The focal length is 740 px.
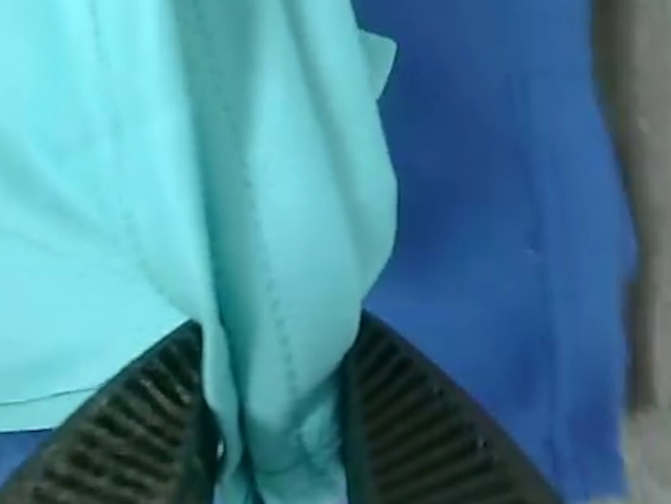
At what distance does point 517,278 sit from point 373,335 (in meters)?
0.111

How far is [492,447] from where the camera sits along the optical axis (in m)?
0.096

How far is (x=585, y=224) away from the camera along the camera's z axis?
218 mm

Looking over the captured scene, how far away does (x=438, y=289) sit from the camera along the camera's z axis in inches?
8.79

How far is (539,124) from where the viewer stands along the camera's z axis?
21.9 cm

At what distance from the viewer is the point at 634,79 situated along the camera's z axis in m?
0.248

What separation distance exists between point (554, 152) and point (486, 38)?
0.129 ft

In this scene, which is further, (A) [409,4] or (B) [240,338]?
(A) [409,4]

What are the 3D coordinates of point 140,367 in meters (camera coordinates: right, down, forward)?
(-0.029, 0.017, 0.110)

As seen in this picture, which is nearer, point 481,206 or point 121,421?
point 121,421

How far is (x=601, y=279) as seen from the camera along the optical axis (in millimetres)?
221

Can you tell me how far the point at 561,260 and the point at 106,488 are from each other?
0.163 metres

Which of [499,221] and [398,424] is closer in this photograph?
[398,424]

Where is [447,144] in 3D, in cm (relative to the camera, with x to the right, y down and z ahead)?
(3.4, -3.2, 22.2)

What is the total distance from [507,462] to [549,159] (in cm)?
14.1

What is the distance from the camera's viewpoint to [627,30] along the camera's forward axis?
0.808ft

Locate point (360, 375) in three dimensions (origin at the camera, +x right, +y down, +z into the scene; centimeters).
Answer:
(0.4, 1.9, 11.2)

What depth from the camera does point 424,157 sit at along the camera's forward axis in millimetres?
223

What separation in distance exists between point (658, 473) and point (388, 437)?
0.677 ft

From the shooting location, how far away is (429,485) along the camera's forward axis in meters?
0.091

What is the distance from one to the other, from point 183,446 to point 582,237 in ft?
0.510
